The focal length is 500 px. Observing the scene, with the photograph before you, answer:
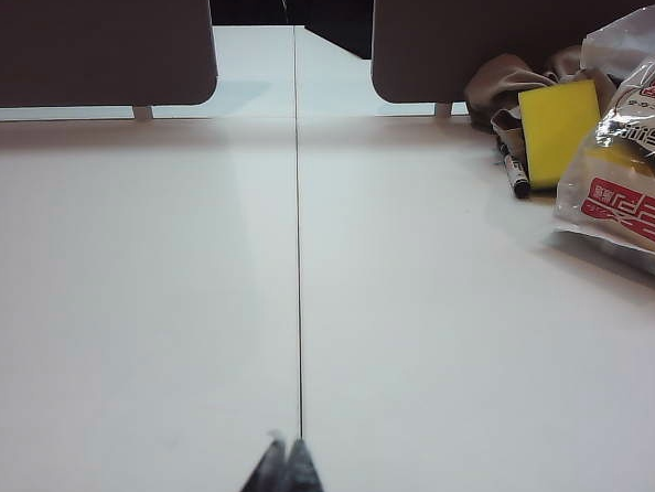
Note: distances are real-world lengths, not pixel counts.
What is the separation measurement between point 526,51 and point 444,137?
0.147m

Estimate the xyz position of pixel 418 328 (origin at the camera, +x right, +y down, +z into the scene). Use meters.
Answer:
(0.058, 0.053, 0.320)

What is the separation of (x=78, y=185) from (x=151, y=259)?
169 millimetres

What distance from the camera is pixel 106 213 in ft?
1.474

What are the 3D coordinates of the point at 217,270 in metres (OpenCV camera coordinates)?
(-0.082, 0.018, 0.375)

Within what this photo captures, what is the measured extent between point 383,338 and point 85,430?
0.560 ft

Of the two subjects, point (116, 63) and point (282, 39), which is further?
point (282, 39)

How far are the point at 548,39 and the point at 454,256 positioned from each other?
38.2cm

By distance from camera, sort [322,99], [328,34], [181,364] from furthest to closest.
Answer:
[328,34], [322,99], [181,364]

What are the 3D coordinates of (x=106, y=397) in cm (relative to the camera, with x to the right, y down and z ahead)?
(-11.9, 8.2, 27.4)

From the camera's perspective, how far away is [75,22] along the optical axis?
0.584 meters

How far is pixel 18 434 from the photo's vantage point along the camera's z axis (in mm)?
254

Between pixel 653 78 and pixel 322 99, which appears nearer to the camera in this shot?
pixel 653 78

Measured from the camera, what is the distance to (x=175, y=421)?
0.855ft

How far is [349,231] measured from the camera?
42.5 centimetres

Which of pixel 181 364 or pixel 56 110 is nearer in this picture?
pixel 181 364

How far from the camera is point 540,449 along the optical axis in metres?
0.244

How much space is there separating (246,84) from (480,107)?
39.5cm

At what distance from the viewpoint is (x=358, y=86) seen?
2.694 ft

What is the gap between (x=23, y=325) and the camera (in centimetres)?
32.3

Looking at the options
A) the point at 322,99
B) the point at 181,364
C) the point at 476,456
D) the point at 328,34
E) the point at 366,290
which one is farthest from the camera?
the point at 328,34

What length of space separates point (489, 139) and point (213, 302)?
1.395 ft

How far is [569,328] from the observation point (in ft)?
1.051
